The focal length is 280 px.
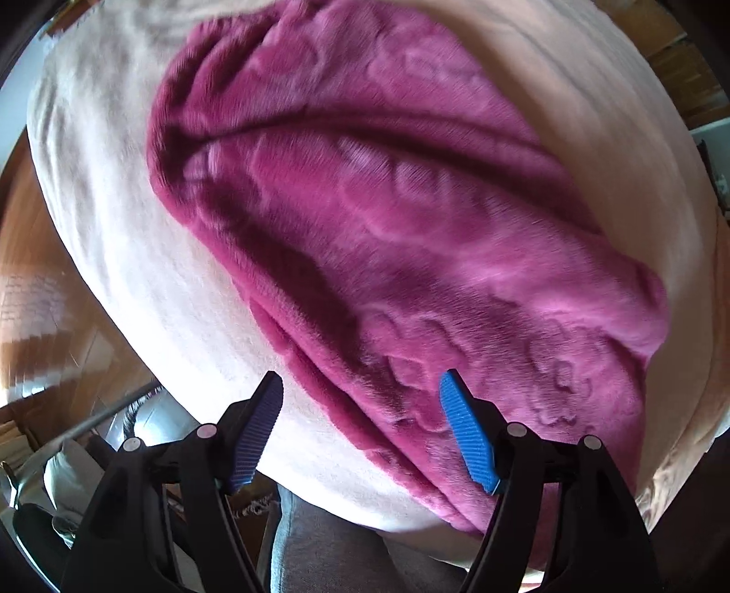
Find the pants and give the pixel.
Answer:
(388, 219)

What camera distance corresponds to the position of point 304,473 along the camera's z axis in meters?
0.22

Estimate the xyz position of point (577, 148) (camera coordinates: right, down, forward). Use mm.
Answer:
(153, -109, 132)

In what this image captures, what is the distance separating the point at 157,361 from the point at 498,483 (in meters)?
0.29

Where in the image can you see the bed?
(114, 237)

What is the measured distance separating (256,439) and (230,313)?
0.14 m

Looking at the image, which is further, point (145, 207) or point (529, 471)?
point (145, 207)

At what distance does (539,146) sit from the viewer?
12.8 cm

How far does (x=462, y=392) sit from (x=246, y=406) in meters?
0.08

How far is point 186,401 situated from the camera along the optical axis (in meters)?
0.23

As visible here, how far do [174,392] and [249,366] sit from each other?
108 mm

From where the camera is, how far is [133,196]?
193mm

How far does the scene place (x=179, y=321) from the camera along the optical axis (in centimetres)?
21.0

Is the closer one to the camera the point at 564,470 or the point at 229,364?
the point at 564,470

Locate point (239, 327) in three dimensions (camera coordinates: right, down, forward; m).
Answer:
(-0.095, 0.019, 0.201)

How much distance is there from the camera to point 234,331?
0.20 metres

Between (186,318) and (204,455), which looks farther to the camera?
(186,318)

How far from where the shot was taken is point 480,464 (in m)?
0.07

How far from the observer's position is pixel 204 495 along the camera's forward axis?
46 mm
